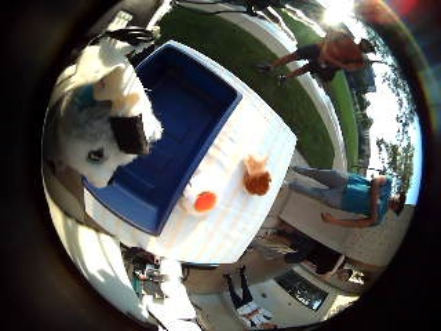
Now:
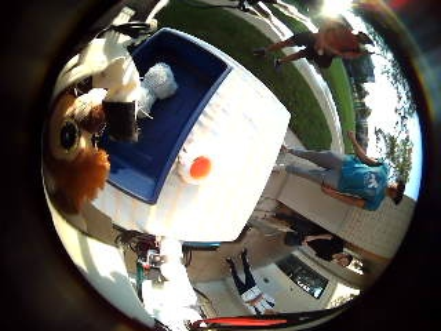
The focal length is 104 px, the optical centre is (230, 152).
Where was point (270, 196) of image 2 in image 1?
[272, 214]
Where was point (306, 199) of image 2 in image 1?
[308, 216]
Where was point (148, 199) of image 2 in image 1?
[151, 231]
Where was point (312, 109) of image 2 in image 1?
[315, 125]
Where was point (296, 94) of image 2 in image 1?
[300, 109]
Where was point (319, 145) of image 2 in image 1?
[321, 160]
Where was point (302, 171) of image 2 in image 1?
[305, 190]
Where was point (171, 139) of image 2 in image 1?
[177, 170]
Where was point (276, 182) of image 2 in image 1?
[278, 200]
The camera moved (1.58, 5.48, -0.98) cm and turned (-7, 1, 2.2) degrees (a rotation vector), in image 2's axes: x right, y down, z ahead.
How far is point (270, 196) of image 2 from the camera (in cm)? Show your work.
Match in image 1: (272, 214)
Lens distortion: too large to triangulate
Estimated depth ≈ 164.0 cm
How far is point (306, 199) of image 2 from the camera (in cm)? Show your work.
Match in image 1: (308, 216)
Lens distortion: too large to triangulate
Estimated depth ≈ 131.3 cm
